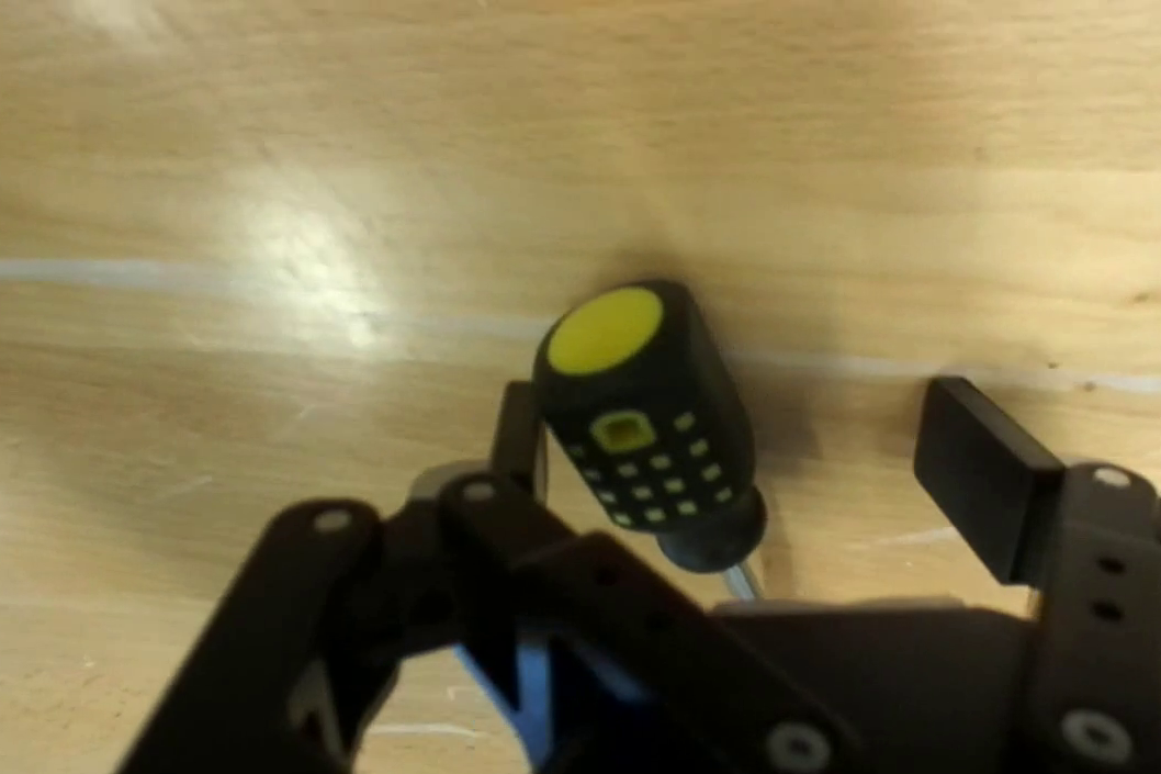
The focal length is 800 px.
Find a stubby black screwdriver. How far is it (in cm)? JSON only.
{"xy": [642, 410], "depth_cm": 13.8}
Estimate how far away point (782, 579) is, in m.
0.20
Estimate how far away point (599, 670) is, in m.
0.08
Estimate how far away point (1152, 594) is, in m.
0.09
